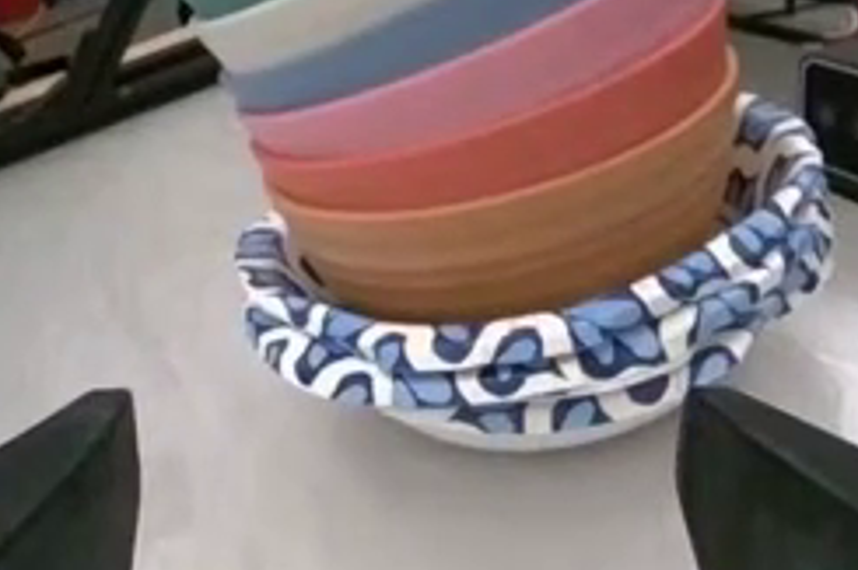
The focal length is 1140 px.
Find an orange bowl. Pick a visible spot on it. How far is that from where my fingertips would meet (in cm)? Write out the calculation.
Where the fingertips would meet: at (406, 444), depth: about 11.0 cm
Orange bowl: at (513, 253), depth: about 32.7 cm
Ahead = object depth - fingertip depth = 32.7 - 11.0 = 21.7 cm
Right of the fingertips: about 5.1 cm
Down from the fingertips: about -1.7 cm
Distance = sqrt(ahead^2 + right^2 + down^2) = sqrt(21.7^2 + 5.1^2 + (-1.7)^2) = 22.4 cm
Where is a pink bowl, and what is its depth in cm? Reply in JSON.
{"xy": [597, 33], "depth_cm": 30.6}
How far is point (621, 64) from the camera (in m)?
0.31
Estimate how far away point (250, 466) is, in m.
0.40
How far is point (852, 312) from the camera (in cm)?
39.1
